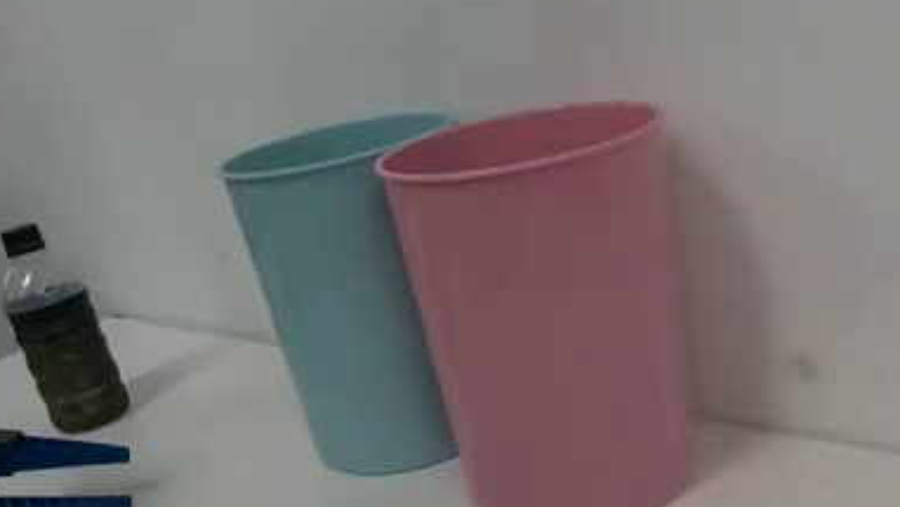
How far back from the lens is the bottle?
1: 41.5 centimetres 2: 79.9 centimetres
2
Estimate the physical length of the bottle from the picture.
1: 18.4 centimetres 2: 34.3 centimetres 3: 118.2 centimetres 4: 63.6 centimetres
1
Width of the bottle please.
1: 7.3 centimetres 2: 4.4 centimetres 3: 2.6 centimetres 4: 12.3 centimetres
1
